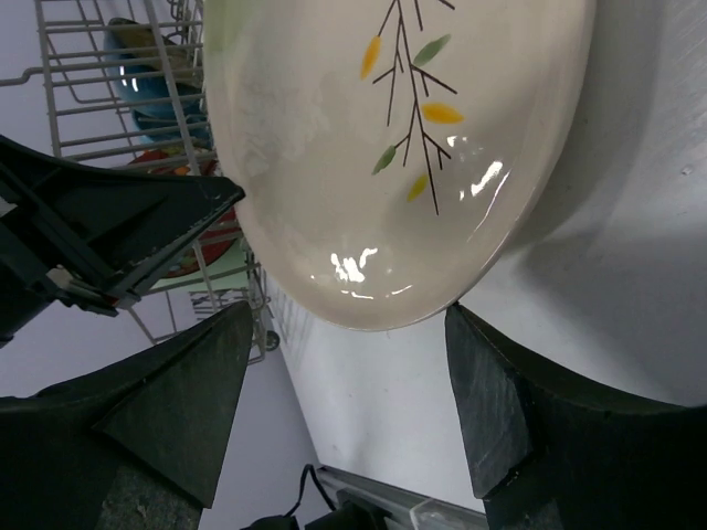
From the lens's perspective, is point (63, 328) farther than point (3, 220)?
Yes

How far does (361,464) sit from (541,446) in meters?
0.433

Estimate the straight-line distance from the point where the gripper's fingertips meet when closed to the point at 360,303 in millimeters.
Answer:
44

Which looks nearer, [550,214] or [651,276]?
[651,276]

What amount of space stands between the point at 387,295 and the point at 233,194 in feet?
0.365

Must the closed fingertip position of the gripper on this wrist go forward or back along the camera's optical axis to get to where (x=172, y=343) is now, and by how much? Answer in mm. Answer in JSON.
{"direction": "back", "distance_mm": 44}

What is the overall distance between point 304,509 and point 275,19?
30.70 inches

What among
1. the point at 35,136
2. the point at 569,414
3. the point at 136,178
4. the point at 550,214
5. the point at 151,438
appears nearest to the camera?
the point at 569,414

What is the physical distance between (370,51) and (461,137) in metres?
0.060

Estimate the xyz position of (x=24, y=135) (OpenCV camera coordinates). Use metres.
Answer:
(-0.575, -0.218, 0.731)

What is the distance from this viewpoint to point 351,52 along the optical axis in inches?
7.05

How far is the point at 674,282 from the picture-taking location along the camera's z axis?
104 mm

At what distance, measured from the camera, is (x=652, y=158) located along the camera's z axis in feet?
0.331

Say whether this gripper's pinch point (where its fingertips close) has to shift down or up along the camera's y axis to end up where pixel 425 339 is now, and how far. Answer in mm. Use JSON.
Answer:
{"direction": "down", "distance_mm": 24}

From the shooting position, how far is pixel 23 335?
0.753 metres

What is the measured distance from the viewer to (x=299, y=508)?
2.477 ft

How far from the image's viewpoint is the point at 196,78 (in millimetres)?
479

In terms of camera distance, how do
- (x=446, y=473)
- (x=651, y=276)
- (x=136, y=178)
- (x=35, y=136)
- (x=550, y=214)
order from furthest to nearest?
(x=35, y=136), (x=446, y=473), (x=136, y=178), (x=550, y=214), (x=651, y=276)

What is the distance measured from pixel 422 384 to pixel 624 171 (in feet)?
0.593

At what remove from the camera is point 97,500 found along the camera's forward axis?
0.068m

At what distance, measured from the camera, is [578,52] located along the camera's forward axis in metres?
0.095

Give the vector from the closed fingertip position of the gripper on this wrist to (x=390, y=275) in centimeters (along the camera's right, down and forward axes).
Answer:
(1.7, -1.3, 3.2)

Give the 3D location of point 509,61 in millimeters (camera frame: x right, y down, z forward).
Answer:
(39, -54, 115)

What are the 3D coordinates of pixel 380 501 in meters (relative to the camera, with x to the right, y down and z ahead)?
(0.018, 0.230, 0.415)

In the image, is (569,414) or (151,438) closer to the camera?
(569,414)

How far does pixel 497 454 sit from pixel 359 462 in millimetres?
417

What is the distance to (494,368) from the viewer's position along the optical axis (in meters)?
0.093
